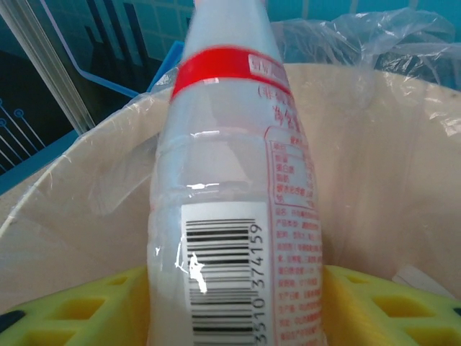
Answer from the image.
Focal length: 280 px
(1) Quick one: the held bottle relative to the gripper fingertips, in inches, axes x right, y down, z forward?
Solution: (-0.1, -1.0, -0.9)
